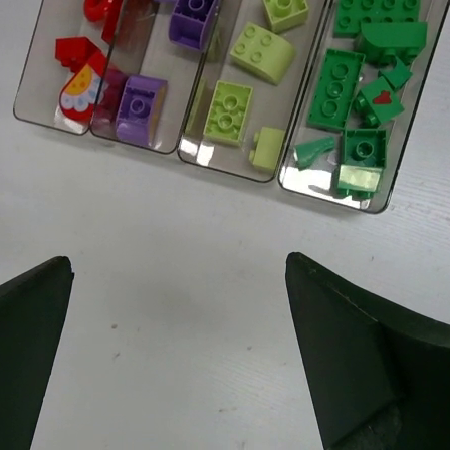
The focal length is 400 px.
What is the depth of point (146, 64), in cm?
38.0
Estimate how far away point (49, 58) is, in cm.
38.9
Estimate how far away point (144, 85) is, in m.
0.35
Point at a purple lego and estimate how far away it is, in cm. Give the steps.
Pixel: (144, 95)
Endpoints: (130, 142), (149, 77)
Span in the image = √((149 - 130)² + (142 - 77)²) = 68 px
Actual span ≈ 6.0 cm
Depth = focal length × actual span / span in the image = 400 × 6.0 / 68 = 35.3 cm
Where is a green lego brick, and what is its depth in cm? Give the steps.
Pixel: (260, 52)
Endpoints: (238, 39), (288, 68)
Span in the image = √((288 - 238)² + (68 - 39)²) = 58 px
Actual span ≈ 4.9 cm
Depth = focal length × actual span / span in the image = 400 × 4.9 / 58 = 33.8 cm
